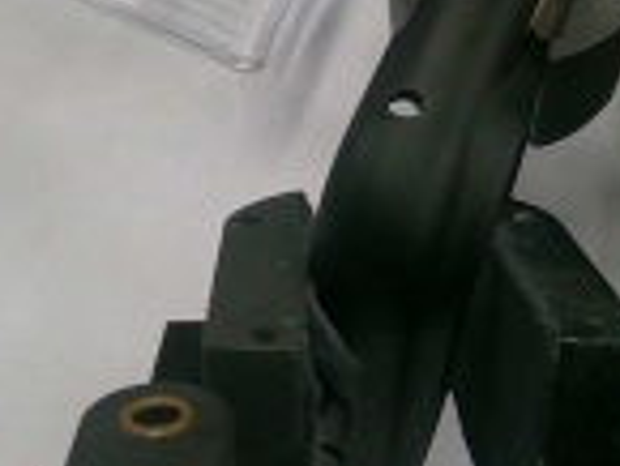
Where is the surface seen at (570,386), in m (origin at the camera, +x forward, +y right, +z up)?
(0.070, 0.020, -0.012)

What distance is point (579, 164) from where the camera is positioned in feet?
1.218

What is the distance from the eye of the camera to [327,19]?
36.9 centimetres

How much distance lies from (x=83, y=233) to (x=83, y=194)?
1.4 centimetres

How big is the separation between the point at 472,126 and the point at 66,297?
0.185m

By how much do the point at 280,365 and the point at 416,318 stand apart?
0.069ft

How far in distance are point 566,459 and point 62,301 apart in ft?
0.654

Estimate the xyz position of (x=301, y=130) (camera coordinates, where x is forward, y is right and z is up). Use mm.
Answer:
(326, -3, 36)

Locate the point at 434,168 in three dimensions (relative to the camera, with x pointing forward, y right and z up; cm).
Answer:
(8.6, 1.1, 0.6)

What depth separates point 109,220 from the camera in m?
0.273

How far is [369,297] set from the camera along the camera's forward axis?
0.291 feet

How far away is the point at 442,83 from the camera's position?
0.300 ft

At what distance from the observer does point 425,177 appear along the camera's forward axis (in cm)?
8.6

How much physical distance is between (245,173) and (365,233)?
0.727 feet

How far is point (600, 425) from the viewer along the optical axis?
71 millimetres

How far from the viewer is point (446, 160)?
87 mm

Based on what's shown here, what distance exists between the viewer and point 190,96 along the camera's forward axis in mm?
316
